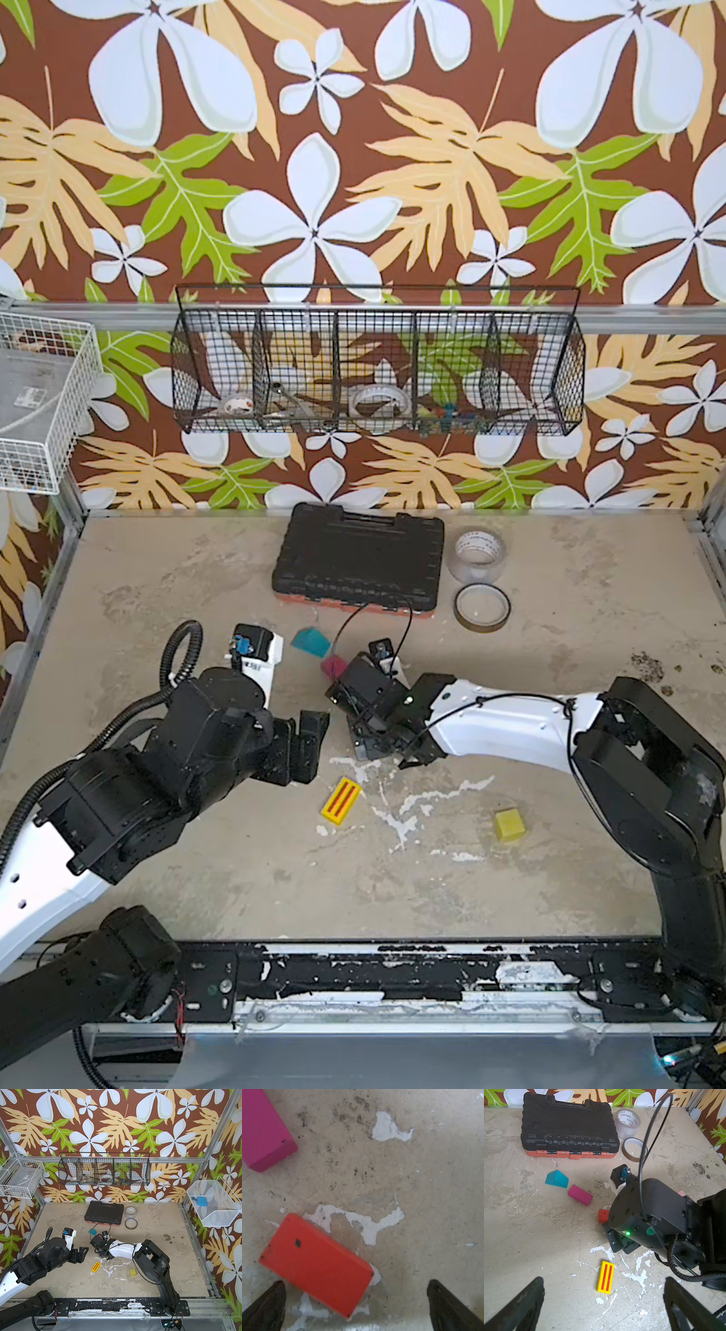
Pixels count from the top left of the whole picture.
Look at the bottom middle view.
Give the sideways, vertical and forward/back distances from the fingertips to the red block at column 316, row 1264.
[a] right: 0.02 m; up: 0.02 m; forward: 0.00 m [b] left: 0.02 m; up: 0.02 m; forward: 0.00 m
[b] left: 0.02 m; up: 0.02 m; forward: 0.00 m

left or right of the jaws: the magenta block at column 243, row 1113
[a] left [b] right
[a] left

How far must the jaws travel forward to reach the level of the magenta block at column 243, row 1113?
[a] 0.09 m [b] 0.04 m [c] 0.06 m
[b] 0.04 m

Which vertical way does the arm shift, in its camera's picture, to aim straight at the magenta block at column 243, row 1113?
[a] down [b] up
[b] up

